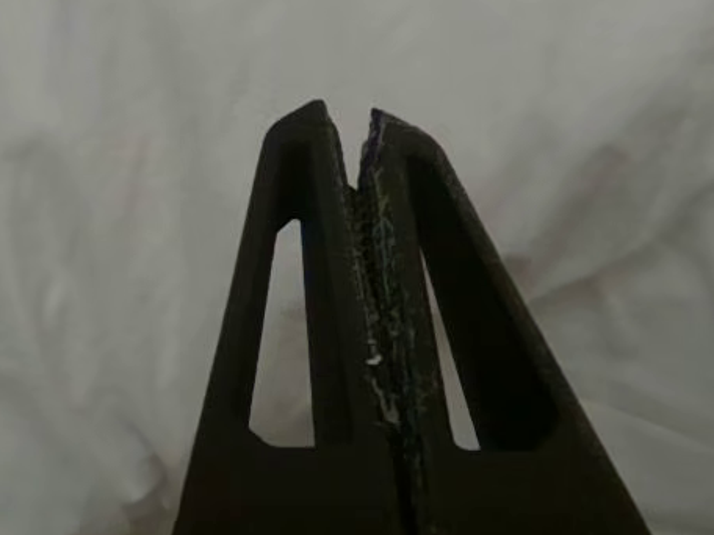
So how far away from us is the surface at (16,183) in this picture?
0.279 metres
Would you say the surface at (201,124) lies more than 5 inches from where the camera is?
yes
